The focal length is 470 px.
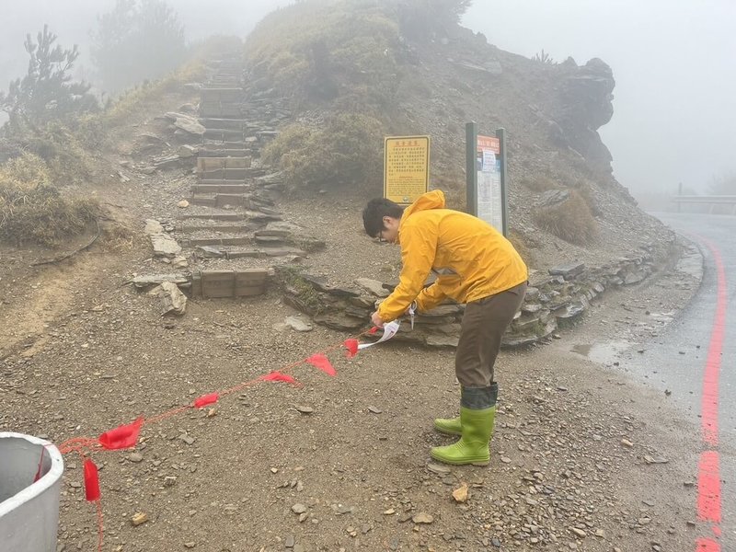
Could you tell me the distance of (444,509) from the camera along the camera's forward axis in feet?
8.89

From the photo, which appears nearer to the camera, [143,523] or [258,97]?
[143,523]

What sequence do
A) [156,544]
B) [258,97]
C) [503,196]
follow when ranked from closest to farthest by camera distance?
1. [156,544]
2. [503,196]
3. [258,97]

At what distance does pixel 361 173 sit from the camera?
31.4 feet

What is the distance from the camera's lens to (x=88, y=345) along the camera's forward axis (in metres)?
4.41

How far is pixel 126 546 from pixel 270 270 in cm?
387

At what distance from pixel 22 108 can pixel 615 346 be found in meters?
18.6

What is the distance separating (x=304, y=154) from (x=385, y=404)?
23.2 feet

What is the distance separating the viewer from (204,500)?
275 centimetres

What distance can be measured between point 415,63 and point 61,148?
1269cm

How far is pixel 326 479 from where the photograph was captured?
2.93m

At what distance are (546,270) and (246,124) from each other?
8.96 metres

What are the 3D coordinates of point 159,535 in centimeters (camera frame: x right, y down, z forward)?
(-113, 141, 252)

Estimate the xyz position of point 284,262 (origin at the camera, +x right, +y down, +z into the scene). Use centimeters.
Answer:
(-115, -18, 643)

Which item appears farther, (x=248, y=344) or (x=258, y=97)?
(x=258, y=97)

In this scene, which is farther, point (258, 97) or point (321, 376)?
point (258, 97)

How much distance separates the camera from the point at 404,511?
2.68m

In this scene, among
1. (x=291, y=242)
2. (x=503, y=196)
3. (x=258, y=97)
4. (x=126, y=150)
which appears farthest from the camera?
(x=258, y=97)

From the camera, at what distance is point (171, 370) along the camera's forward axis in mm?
4172

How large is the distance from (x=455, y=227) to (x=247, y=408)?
2162 mm

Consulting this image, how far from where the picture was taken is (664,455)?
3418 millimetres

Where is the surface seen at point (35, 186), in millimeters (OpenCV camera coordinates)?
(-4223, -1139, 5922)

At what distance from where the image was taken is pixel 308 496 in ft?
9.14
